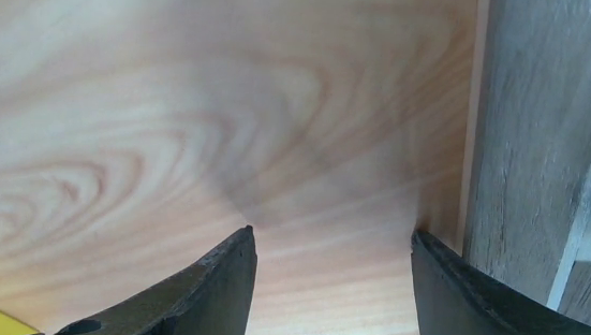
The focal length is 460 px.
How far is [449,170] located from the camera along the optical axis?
0.416ft

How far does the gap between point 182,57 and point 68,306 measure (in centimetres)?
15.7

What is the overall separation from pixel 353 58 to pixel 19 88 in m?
0.100

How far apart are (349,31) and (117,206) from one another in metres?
0.107

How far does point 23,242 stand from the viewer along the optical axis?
19.8cm

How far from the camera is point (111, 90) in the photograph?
13.7cm

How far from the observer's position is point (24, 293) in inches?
8.90

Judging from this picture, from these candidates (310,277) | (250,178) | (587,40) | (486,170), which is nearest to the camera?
(587,40)

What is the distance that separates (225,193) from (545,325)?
0.104 metres

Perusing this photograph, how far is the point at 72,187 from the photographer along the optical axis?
0.169 metres

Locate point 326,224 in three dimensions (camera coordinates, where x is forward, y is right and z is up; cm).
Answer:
(15.1, 1.0, -1.9)

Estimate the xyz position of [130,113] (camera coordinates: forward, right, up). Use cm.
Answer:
(14.1, -4.8, 1.6)

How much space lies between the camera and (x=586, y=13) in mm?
97

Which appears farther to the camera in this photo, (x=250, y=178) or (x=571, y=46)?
(x=250, y=178)

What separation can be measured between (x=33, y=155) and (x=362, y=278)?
0.390ft

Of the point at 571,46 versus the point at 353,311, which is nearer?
the point at 571,46

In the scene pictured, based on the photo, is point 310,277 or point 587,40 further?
point 310,277

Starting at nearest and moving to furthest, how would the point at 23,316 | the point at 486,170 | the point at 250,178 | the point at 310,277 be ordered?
the point at 486,170 → the point at 250,178 → the point at 310,277 → the point at 23,316

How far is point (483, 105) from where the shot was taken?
0.113 m

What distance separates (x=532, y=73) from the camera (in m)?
0.107

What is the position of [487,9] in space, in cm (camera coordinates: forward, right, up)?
(9.9, 4.2, 3.5)

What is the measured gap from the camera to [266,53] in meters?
0.118

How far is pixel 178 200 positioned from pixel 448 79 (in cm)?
9.6
